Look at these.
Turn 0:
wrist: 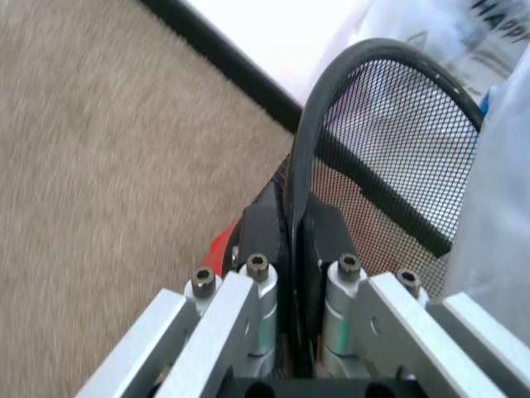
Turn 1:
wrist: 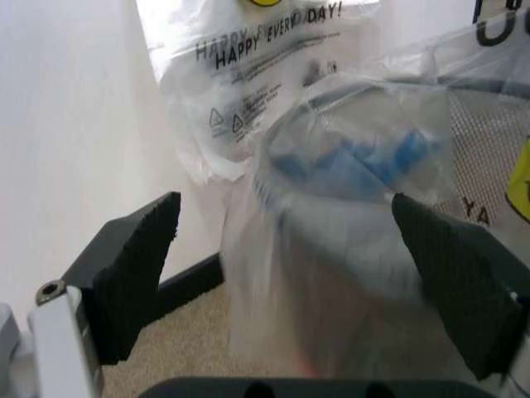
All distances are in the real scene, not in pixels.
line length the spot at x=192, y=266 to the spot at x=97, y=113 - 232 mm
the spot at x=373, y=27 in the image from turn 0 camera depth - 267 mm
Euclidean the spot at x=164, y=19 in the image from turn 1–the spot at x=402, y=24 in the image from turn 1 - 425 mm
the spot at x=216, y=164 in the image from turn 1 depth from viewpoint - 349 mm
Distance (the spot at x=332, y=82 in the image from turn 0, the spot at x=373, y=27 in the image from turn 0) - 174 mm
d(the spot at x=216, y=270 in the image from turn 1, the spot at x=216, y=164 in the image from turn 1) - 194 mm
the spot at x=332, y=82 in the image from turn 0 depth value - 134 mm
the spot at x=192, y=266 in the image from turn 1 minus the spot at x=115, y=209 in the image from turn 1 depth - 85 mm
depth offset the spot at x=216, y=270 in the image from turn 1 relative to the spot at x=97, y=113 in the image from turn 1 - 148 mm
